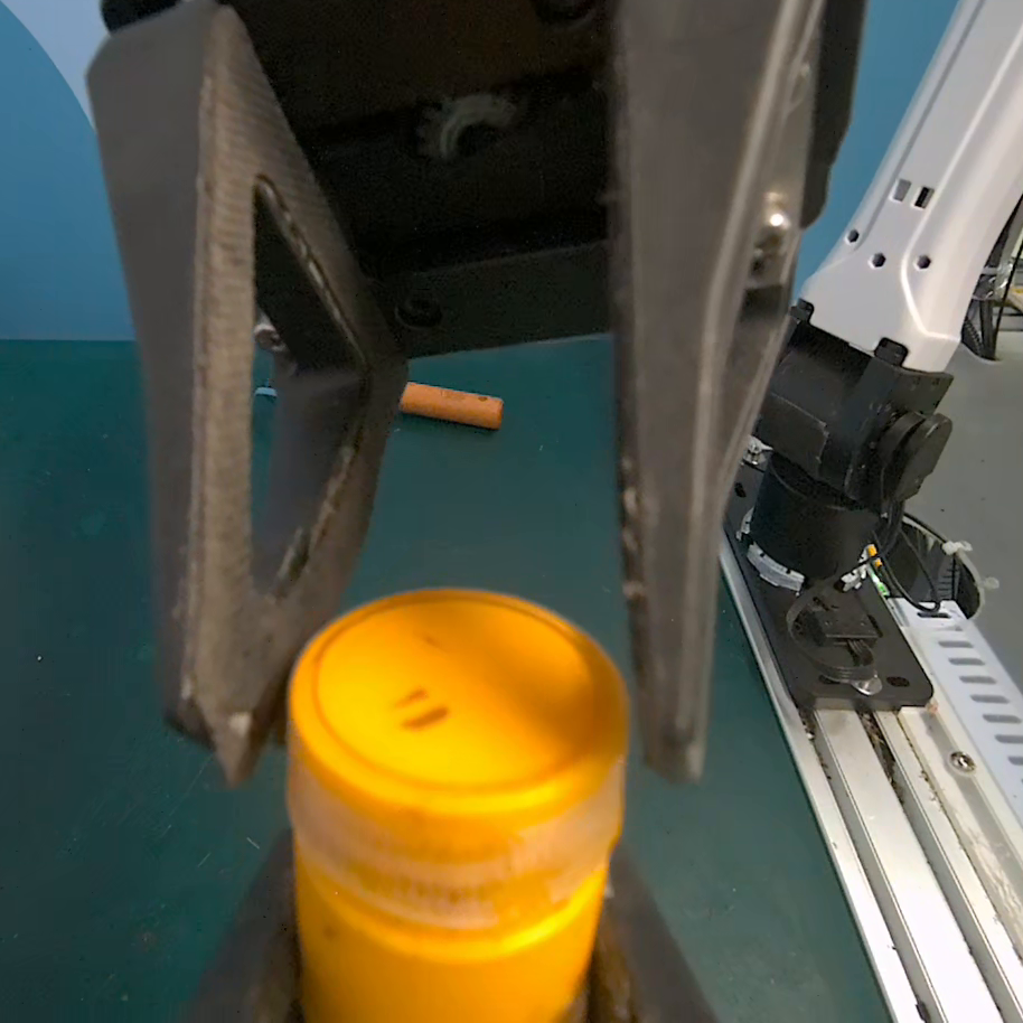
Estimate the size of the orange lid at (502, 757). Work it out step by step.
True span ≈ 2.9 cm
Opposite edges: (291, 755), (624, 759)
Span in the image = √((624 − 291)² + (759 − 755)²) = 333 px
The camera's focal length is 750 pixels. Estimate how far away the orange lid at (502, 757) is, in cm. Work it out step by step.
Depth = focal length × true span ÷ span in the image = 750 × 2.9 ÷ 333 = 6.5 cm
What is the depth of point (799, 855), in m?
0.328
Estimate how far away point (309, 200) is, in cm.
10.4
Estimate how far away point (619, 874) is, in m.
0.085
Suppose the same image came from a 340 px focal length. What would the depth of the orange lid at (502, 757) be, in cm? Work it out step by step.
Depth = focal length × true span ÷ span in the image = 340 × 2.9 ÷ 333 = 3.0 cm
